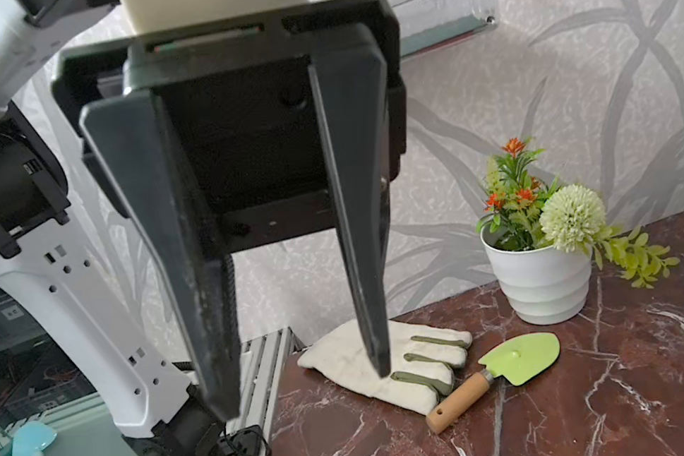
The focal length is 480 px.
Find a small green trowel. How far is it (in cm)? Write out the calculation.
Position in the image: (526, 353)
Edge pixels: (431, 411), (556, 337)
Span in pixels = sqrt((556 - 431)**2 + (411 - 337)**2) = 145 px
Physical span ~ 17.8 cm
Distance = focal length * physical span / span in pixels = 480 * 17.8 / 145 = 58.9 cm
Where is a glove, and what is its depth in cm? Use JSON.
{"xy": [428, 350], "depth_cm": 62.2}
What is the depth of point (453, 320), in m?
0.686
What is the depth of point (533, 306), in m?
0.594
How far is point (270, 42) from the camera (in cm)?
13.6
